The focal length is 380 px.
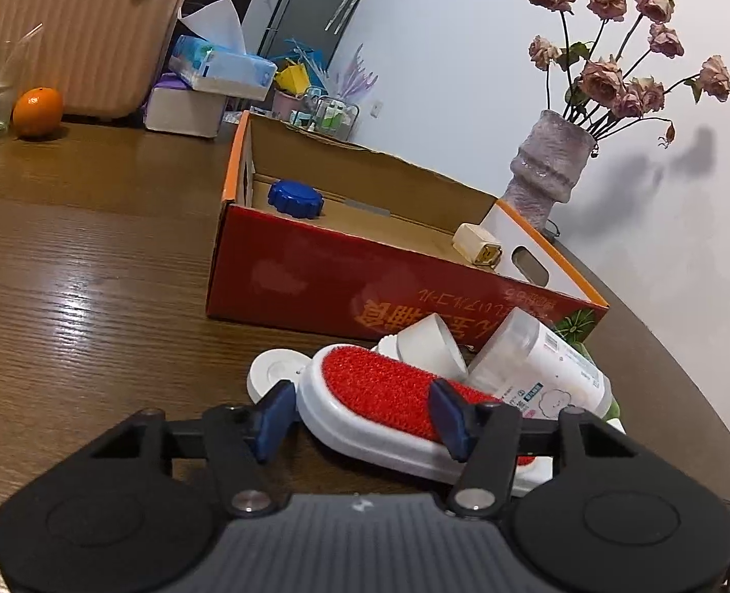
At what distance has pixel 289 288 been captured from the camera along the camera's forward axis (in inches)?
7.90

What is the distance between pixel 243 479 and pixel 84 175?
327 mm

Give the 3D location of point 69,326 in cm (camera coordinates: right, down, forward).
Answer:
(-15.0, 1.5, 15.2)

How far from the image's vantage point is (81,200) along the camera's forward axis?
0.23m

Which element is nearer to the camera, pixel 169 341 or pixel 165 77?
pixel 169 341

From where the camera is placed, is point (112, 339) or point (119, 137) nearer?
point (112, 339)

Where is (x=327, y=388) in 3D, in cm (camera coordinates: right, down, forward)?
(-1.5, 3.6, 14.8)

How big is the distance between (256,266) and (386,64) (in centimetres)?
199.9

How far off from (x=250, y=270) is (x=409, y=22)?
2017mm

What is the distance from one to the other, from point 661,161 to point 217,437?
88.5 cm

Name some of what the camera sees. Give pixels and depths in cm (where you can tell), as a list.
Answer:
- lint brush (387, 404): 14.8 cm
- orange (37, 112)

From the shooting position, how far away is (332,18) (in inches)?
91.82

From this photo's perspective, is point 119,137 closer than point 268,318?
No

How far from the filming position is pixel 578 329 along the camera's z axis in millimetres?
299

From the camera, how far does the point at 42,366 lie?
0.418 feet

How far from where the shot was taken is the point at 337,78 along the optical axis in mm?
2369

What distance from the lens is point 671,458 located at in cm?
27.0

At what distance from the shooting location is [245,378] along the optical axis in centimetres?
18.1
